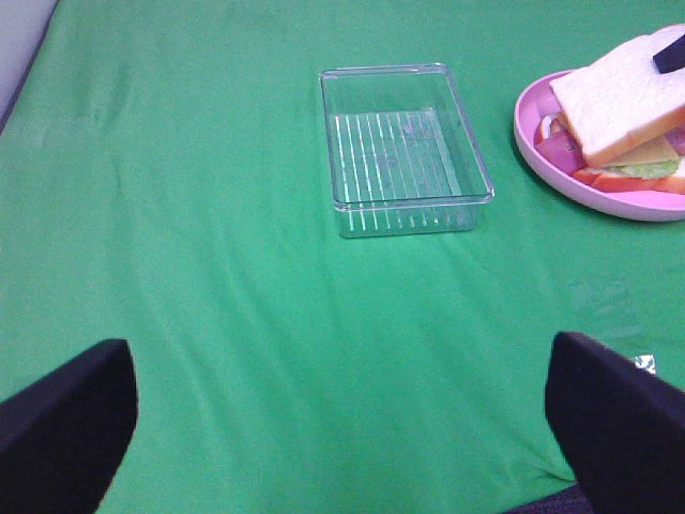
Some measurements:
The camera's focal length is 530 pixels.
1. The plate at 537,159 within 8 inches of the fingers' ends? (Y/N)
N.
